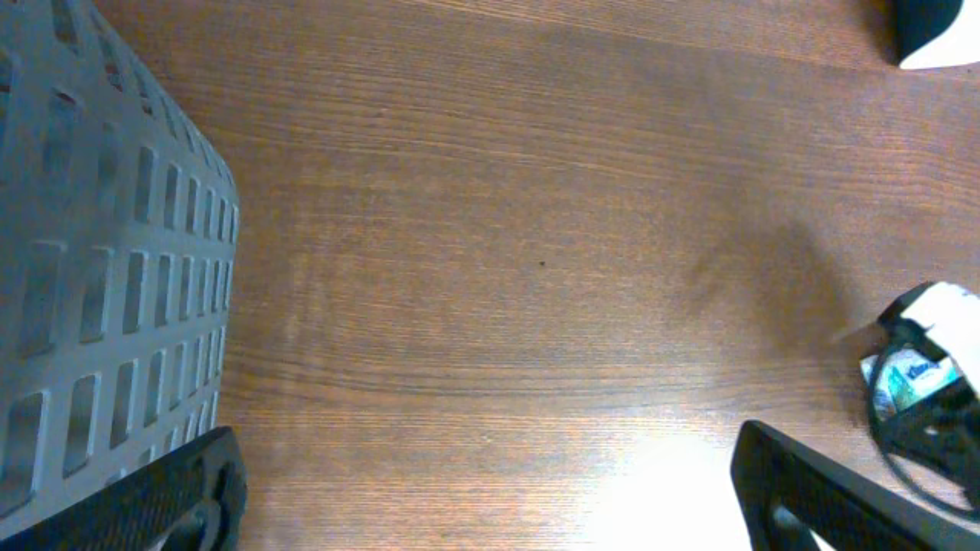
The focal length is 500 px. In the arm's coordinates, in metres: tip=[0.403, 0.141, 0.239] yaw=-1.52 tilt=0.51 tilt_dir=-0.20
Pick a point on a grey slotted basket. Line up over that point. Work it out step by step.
Grey slotted basket: at (120, 198)
Spot straight below the gripper: (440, 339)
Gap right in the image ≈ -0.103 m
Gap up in the image ≈ 0.058 m
Image right, in the arm's axes = (cos(yaw), sin(yaw)) = (cos(-1.52), sin(-1.52)) = (0.051, -0.999)
Image up, in the arm's axes = (-sin(yaw), cos(yaw)) = (0.999, 0.051)
Move = gap right · image right + gap up · image up = -0.103 · (0.051, -0.999) + 0.058 · (0.999, 0.051) = (0.053, 0.106) m
New position = tip + move = (0.403, 0.141) + (0.053, 0.106) = (0.456, 0.247) m
Distance to move = √(0.053² + 0.106²) = 0.119 m
Lined up before moving (within 0.02 m)? 0.119 ≥ 0.02, so no
